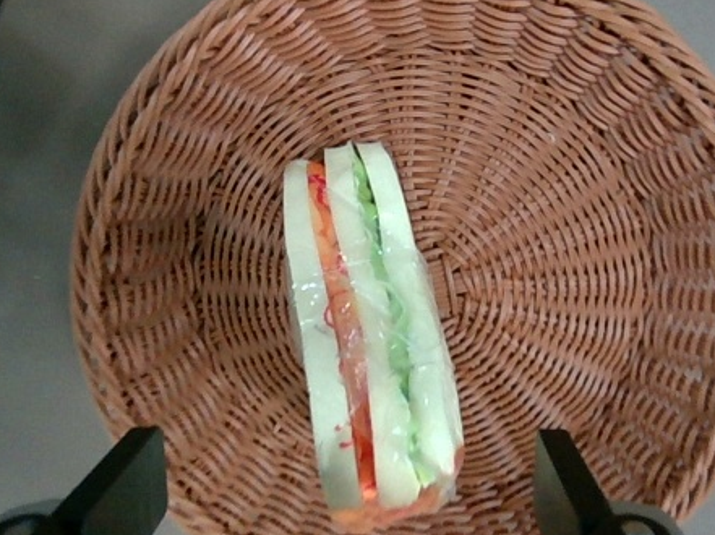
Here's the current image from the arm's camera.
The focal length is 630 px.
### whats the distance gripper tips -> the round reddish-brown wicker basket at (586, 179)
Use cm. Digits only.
17.5

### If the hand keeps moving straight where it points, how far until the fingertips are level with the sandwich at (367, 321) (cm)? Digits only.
6.3

